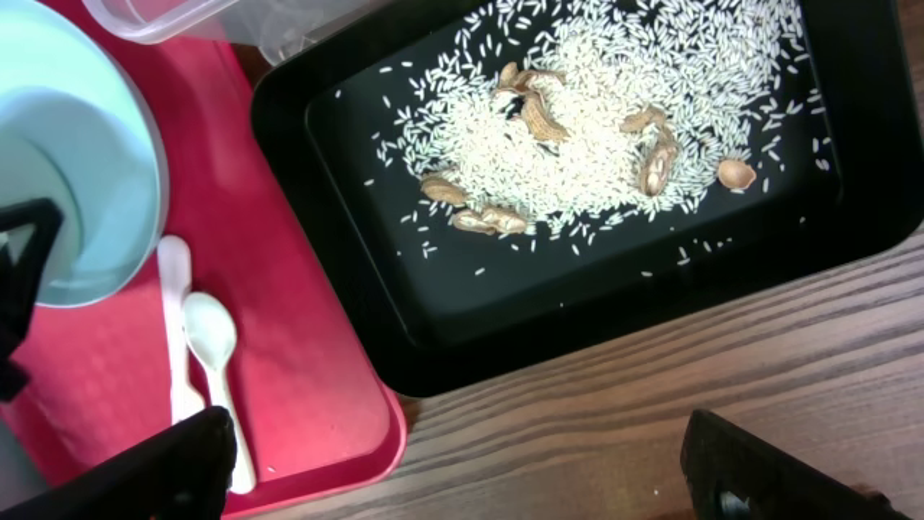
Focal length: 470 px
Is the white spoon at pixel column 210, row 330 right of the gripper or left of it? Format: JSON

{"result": "left"}

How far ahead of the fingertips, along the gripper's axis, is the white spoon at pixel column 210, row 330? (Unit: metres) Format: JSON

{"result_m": 0.183}

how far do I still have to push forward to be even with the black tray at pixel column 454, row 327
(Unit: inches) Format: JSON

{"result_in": 6.7}

